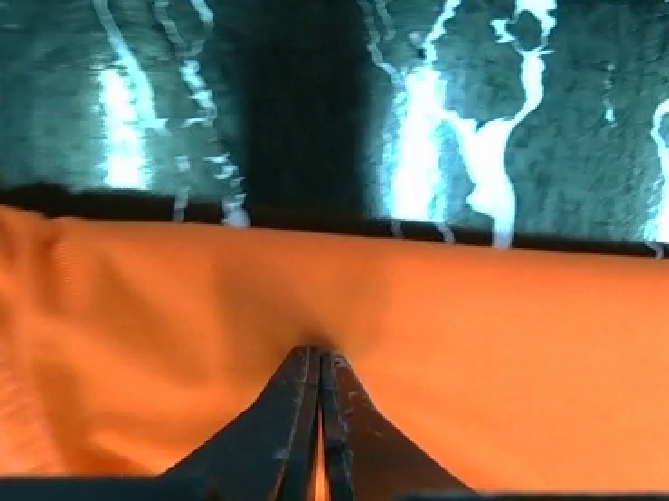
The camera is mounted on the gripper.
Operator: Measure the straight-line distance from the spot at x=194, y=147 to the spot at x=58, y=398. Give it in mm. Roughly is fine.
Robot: 59
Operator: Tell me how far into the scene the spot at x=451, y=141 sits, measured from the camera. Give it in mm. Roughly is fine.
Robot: 139
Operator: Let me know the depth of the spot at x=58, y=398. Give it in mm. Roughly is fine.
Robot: 144
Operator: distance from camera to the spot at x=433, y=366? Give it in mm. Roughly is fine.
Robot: 150
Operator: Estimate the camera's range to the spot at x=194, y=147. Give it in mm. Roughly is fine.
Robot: 136
